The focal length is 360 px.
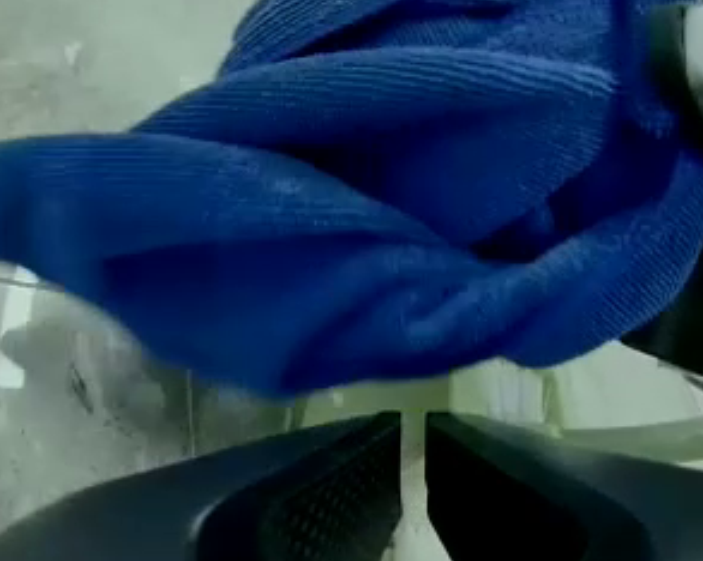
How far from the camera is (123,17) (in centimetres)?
24.6

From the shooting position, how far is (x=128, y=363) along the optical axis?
0.162 m

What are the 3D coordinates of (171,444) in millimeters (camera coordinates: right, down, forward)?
(-84, 76, 158)

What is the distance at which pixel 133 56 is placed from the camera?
9.35 inches

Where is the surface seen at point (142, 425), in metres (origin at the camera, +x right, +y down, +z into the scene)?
(-0.096, 0.066, 0.155)

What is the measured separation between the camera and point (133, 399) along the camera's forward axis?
157 millimetres

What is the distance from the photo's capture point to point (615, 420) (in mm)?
418

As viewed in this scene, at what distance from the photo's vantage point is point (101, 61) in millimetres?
218

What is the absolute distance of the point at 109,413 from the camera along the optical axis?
14.8cm

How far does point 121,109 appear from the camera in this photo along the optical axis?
0.215 m

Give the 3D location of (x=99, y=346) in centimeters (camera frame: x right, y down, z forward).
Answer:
(-11.8, 3.2, 15.7)

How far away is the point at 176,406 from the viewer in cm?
16.7
